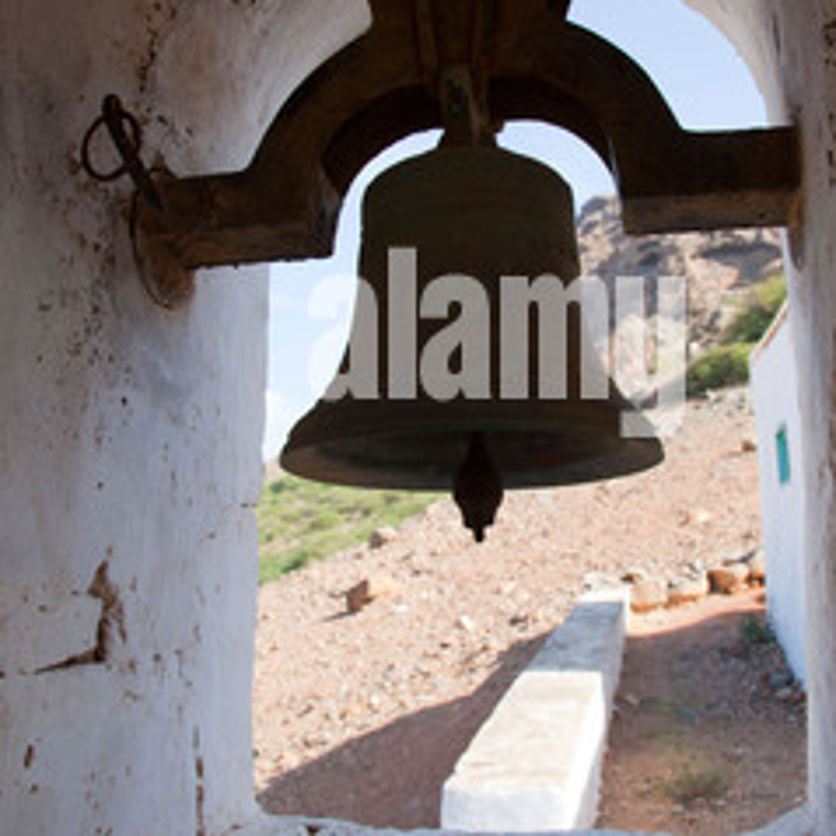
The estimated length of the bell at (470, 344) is 1.5 ft.
